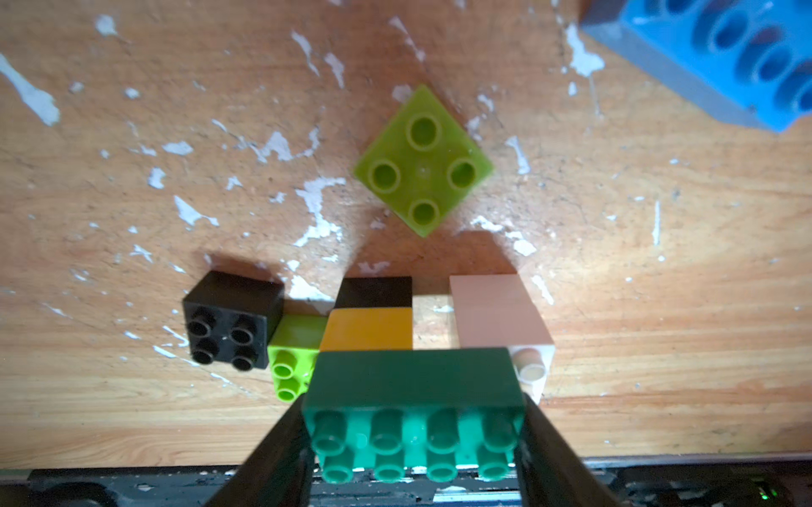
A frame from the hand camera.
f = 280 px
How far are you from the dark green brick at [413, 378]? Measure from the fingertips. 18 mm.
